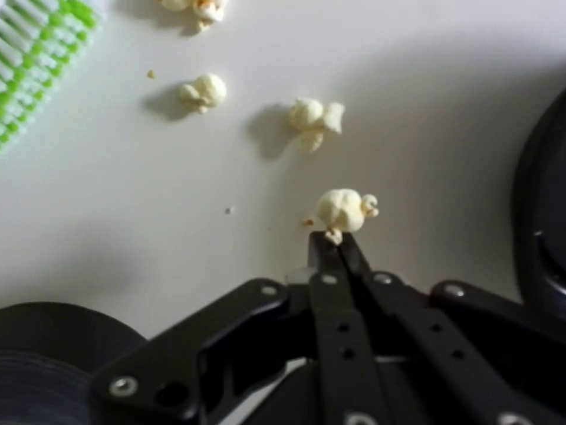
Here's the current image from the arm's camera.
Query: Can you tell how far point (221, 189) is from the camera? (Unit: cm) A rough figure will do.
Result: Looking through the camera, point (221, 189) is about 22 cm away.
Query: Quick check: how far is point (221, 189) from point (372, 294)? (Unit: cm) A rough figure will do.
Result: Going straight from point (221, 189) to point (372, 294) covers 11 cm.
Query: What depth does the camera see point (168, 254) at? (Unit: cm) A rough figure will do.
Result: From the viewpoint of this photo, point (168, 254) is 22 cm away.
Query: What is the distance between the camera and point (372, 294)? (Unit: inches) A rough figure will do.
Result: Point (372, 294) is at a depth of 5 in.
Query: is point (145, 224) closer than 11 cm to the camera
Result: No.
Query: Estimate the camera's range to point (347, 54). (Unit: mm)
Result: The range from the camera to point (347, 54) is 204 mm.
